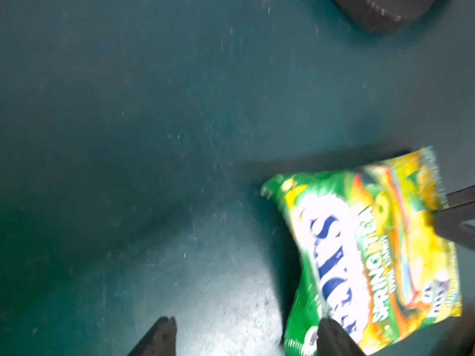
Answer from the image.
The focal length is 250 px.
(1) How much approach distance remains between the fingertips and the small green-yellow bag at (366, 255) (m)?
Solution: The small green-yellow bag is 0.055 meters ahead.
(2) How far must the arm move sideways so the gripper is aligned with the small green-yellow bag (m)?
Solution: 0.072 meters to the right, approximately.
